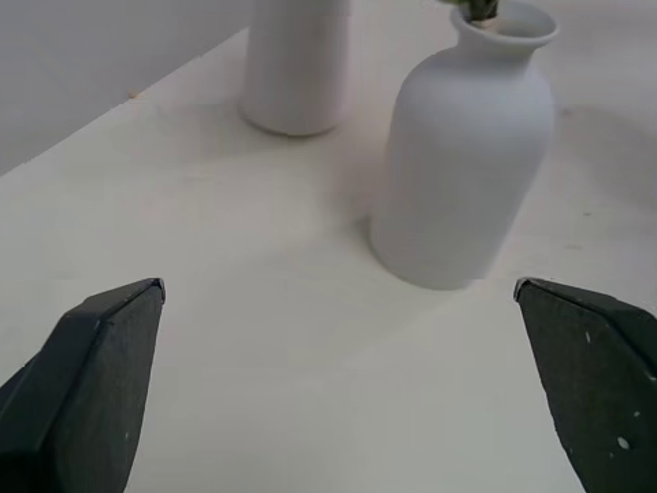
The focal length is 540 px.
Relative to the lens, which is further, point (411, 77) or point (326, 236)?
point (326, 236)

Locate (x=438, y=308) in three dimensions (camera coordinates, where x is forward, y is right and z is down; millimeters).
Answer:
(300, 60, 34)

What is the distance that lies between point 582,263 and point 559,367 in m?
0.272

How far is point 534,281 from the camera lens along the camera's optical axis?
10.2 centimetres

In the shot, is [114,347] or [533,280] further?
[533,280]

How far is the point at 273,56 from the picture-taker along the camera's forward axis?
1.172 ft

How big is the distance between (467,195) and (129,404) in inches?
8.27

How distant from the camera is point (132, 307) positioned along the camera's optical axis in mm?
83

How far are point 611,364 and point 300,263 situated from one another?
24.2 cm

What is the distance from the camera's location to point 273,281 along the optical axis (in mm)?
301

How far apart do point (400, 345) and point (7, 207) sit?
25.1cm

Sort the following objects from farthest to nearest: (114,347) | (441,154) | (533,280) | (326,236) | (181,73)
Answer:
1. (181,73)
2. (326,236)
3. (441,154)
4. (533,280)
5. (114,347)

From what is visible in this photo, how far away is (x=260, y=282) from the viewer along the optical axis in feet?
0.982

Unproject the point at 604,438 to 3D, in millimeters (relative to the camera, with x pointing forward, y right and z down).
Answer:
(77, 38, 27)

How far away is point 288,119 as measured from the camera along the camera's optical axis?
1.266 ft

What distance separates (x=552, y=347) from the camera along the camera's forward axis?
92 millimetres

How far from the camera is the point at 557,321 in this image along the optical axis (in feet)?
0.297

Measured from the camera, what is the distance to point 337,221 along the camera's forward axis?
0.339 m

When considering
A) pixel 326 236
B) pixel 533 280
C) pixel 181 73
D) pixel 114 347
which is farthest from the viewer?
pixel 181 73

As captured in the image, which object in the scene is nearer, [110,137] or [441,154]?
[441,154]

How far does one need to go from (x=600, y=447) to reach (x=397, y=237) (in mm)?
218

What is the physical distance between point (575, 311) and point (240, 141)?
1.098 ft

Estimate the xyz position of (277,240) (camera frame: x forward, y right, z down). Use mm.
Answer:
(322, -31, -3)
